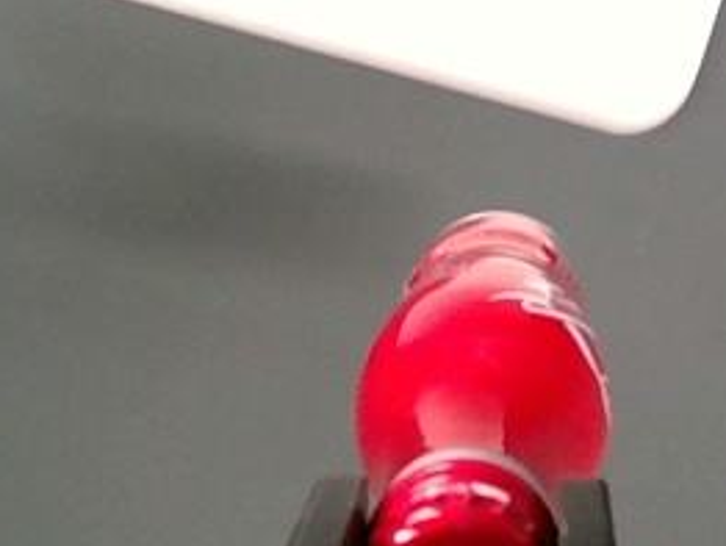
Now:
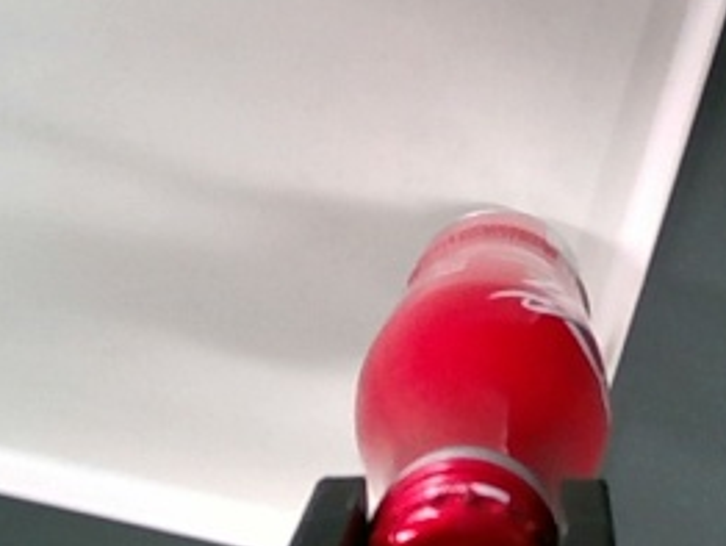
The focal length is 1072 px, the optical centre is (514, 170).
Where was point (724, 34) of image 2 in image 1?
out of view
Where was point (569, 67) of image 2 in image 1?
out of view
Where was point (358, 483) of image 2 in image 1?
on the gripper
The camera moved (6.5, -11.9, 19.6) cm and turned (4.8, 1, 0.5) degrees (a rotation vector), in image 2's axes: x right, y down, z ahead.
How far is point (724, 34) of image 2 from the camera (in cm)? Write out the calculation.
Same point in image 1: out of view, so can't triangulate
Depth by eye ≈ 32.2 cm
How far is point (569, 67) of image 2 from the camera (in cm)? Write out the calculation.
Same point in image 1: out of view, so can't triangulate
Depth by eye ≈ 32.0 cm
